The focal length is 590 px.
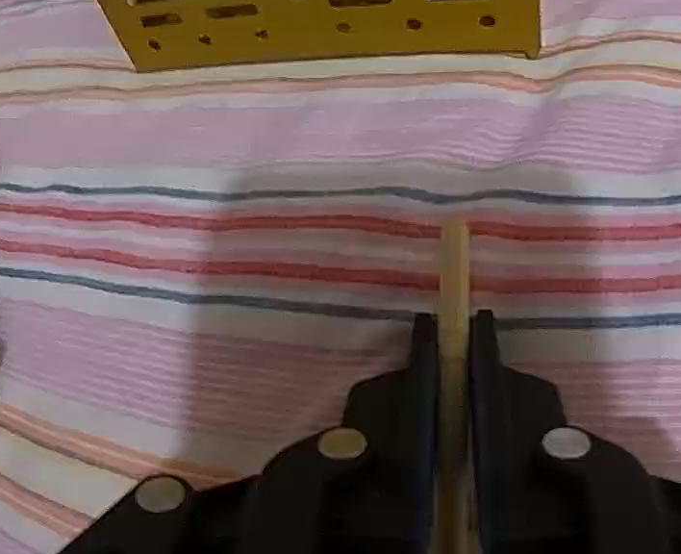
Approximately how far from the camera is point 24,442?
0.14 meters

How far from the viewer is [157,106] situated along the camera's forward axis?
0.19m

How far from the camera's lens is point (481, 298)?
0.13 meters

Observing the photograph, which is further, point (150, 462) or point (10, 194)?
point (10, 194)

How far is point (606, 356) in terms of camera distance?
4.52 inches

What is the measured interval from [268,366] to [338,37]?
4.14 inches

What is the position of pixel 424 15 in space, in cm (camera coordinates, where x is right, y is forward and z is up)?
(2.4, 16.2, 7.7)

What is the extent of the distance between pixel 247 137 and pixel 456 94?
6.3 cm

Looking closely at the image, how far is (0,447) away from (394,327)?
0.12m

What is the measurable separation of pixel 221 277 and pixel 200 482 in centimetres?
5.2

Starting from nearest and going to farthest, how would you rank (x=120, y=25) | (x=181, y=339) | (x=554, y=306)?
(x=554, y=306) < (x=181, y=339) < (x=120, y=25)

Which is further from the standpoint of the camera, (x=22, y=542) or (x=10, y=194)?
(x=10, y=194)

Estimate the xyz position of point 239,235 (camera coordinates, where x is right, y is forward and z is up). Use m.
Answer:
(-0.027, 0.155, 0.010)

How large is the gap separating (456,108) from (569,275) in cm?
6.0

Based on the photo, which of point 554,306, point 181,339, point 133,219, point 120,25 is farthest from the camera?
point 120,25

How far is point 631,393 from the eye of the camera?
0.11 metres

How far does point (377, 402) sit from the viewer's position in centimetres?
9.4

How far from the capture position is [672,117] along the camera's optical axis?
0.446 feet

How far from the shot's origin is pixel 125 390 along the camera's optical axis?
0.14 metres

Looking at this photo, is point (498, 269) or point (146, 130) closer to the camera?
point (498, 269)

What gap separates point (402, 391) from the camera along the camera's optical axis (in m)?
0.10

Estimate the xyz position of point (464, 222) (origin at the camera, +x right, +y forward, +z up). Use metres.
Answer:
(0.029, 0.136, 0.013)
